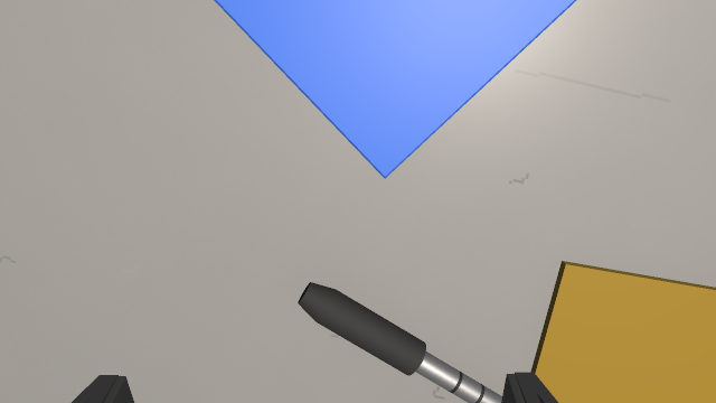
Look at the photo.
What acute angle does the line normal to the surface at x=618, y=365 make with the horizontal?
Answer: About 90°
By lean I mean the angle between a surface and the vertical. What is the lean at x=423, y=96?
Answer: About 90°
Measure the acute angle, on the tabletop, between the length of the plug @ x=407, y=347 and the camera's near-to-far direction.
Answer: About 61°
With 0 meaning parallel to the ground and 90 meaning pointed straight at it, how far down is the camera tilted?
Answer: About 77°
